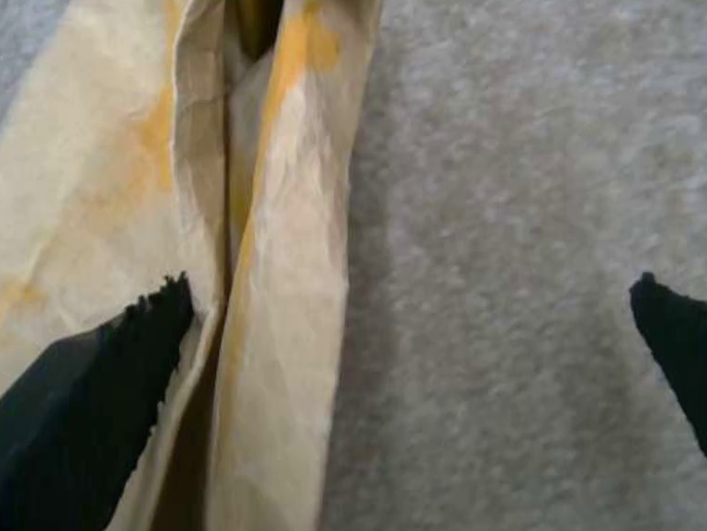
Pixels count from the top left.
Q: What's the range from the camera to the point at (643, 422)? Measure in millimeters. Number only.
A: 111
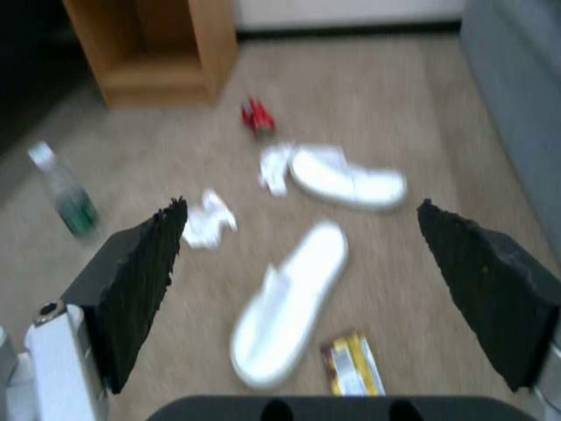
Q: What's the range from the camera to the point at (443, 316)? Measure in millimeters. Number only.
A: 459
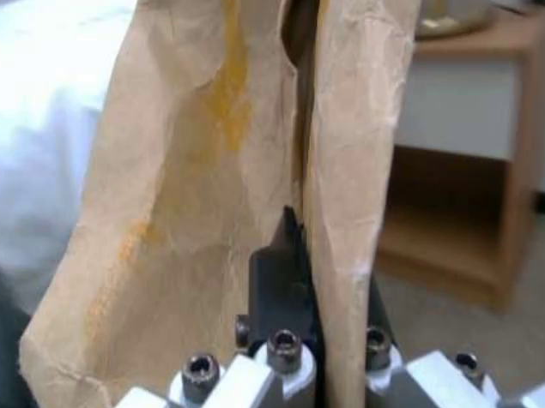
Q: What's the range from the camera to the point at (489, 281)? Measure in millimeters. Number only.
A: 910
